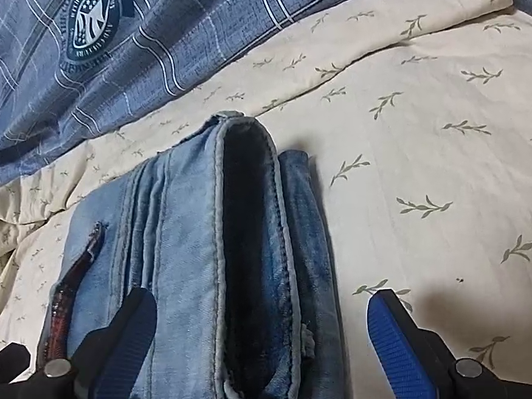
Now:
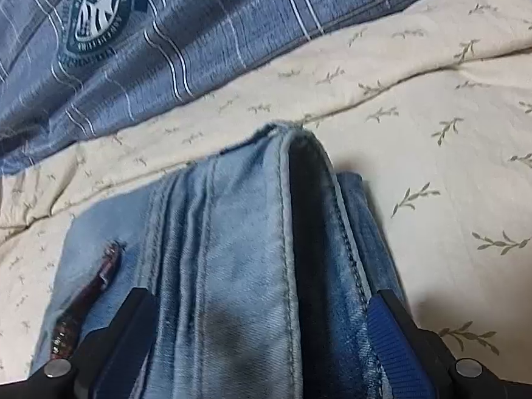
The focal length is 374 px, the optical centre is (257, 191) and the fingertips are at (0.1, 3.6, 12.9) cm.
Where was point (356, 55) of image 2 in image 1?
[317, 40]
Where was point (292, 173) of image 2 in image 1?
[226, 154]
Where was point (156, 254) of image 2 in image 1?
[127, 229]
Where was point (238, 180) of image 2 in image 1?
[186, 164]
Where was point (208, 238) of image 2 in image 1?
[164, 213]
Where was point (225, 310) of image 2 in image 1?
[172, 270]
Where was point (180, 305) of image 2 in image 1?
[143, 268]
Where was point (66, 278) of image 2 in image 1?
[69, 258]
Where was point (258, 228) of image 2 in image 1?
[200, 202]
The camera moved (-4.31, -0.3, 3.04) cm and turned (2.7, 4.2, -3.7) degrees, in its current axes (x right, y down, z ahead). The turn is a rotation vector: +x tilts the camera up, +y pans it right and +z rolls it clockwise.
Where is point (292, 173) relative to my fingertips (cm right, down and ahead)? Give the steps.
Match in image 1: (226, 154)
Lens distortion: small
With the camera's turn undone = (226, 154) rotated by (-2.7, -4.2, 3.7) degrees = (200, 169)
Shift in x = 200 - 292 = -92 px
Pixels from centre = 200 - 257 = -57 px
Depth = (focal length × move right - pixels from centre × move ahead) / shift = (374 × (-4.31) - (-57) × 3.04) / (-92) = (-1611.94 - (-173.28)) / (-92) = -1438.66 / (-92) = 15.6 cm
Right of the camera = (x - centre x) × depth / focal length = (292 - 257) × 15.6 / 374 = 1.5 cm
Down from the camera = (y - centre y) × depth / focal length = (173 - 191) × 15.6 / 374 = -0.8 cm
From the fingertips = (right, down, depth) - fingertips = (1.5, -0.8, 15.6) - (0.1, 3.6, 12.9) = (1.4, -4.4, 2.7) cm
Between the fingers? no
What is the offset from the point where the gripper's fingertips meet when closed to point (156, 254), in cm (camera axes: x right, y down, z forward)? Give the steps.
Match in image 1: (127, 229)
Lens distortion: small
With the camera's turn undone = (127, 229) rotated by (-2.7, -4.2, 3.7) degrees = (92, 239)
Shift in x = 92 - 156 = -64 px
Pixels from centre = 92 - 257 = -165 px
Depth = (focal length × move right - pixels from centre × move ahead) / shift = (374 × (-4.31) - (-165) × 3.04) / (-64) = (-1611.94 - (-501.6)) / (-64) = -1110.34 / (-64) = 17.3 cm
Right of the camera ≈ -4.8 cm
Down from the camera ≈ 3.0 cm
From the fingertips = (right, down, depth) - fingertips = (-4.8, 3.0, 17.3) - (0.1, 3.6, 12.9) = (-4.9, -0.6, 4.4) cm
Between the fingers? no
